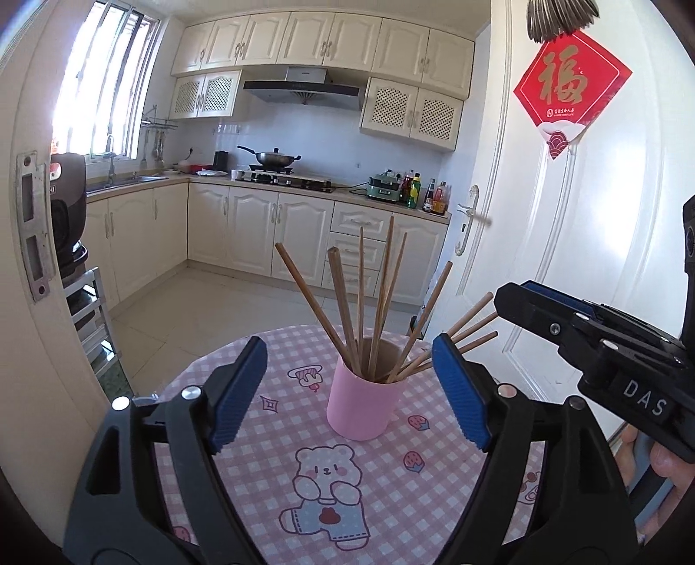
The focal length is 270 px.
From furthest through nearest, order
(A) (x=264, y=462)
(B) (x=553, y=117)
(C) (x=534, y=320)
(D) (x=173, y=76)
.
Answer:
(D) (x=173, y=76) > (B) (x=553, y=117) > (A) (x=264, y=462) > (C) (x=534, y=320)

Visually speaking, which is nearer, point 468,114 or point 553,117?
point 553,117

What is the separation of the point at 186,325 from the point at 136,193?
34.68 inches

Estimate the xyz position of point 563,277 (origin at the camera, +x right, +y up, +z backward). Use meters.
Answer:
(0.447, -0.021, -0.432)

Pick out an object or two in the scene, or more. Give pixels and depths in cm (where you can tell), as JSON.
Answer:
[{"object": "pink checked tablecloth", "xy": [391, 500]}, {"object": "pink cup", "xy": [363, 402], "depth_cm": 24.9}, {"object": "red paper decoration", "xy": [569, 87]}, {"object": "white door", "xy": [587, 226]}]

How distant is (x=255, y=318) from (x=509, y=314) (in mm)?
1664

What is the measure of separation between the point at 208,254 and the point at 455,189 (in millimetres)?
1988

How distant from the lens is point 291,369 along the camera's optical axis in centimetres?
37.3

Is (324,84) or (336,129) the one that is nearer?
(324,84)

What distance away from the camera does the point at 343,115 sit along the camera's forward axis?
204.0 cm

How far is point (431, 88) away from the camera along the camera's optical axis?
163.1cm

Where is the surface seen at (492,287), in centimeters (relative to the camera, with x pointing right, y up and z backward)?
(40.2, -5.6, -68.3)

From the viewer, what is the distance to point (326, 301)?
1.982 m

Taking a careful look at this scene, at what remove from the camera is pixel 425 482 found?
223 millimetres

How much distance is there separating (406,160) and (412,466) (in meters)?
2.257

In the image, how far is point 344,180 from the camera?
2.240 m

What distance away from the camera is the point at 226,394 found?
7.6 centimetres

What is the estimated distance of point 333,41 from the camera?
1.479m
